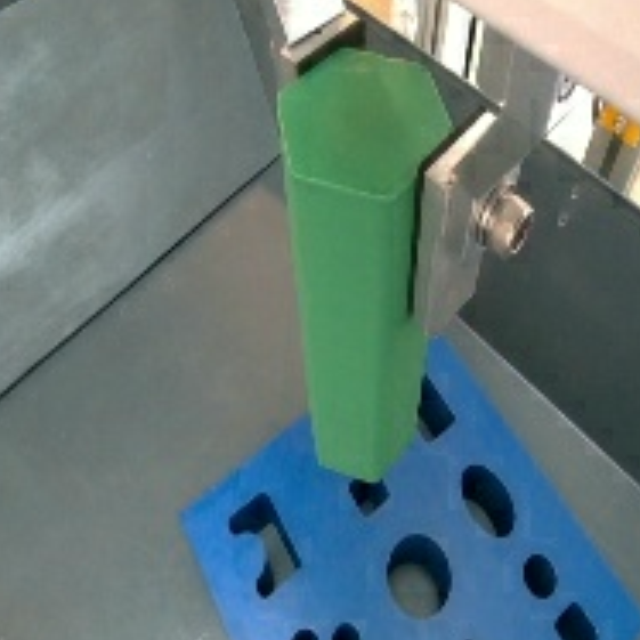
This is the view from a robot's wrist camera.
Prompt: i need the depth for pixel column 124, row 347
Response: Close to 19.9 in.

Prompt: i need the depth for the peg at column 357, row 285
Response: Close to 4.8 in.

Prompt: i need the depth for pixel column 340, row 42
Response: Close to 5.1 in.

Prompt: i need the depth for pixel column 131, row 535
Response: Close to 16.7 in.

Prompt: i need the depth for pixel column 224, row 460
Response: Close to 17.7 in.

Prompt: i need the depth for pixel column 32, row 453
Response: Close to 18.1 in.

